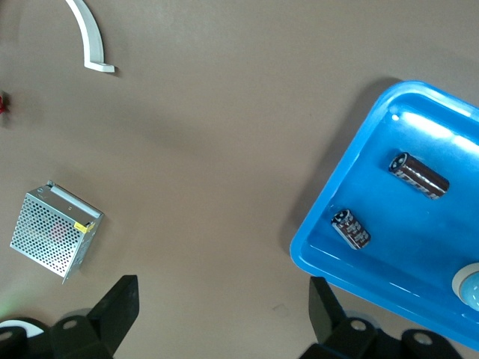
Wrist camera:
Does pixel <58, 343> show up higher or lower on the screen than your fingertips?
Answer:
Lower.
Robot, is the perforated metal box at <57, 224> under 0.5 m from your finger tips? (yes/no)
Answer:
Yes.
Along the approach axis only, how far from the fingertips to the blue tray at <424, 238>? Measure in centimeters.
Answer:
Around 21.7 cm.
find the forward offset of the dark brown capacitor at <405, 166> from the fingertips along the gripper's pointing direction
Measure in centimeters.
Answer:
Around 16.9 cm.
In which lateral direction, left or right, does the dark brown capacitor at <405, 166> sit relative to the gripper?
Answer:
Right.
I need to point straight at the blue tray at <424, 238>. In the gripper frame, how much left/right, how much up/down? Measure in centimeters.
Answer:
25.3 cm right and 3.2 cm down.
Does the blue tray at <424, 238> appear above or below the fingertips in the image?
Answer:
Above.
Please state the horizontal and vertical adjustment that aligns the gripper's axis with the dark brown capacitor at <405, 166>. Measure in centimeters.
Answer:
19.5 cm right and 6.6 cm up.
